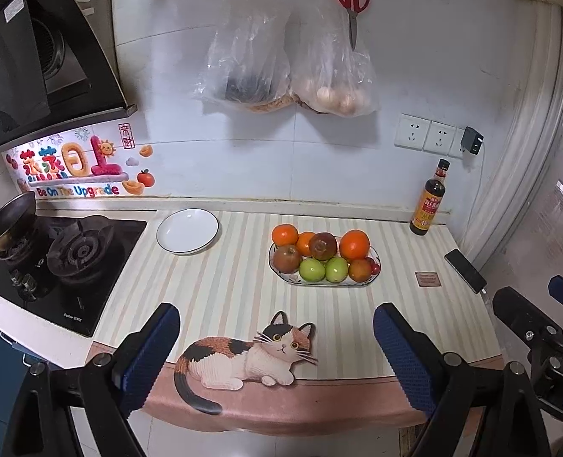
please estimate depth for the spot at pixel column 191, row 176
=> 711 millimetres.
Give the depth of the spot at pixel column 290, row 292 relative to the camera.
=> 579 millimetres.
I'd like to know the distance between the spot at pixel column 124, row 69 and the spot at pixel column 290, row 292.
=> 696 millimetres.
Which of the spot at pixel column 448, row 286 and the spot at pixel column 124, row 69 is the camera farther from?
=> The spot at pixel column 448, row 286.
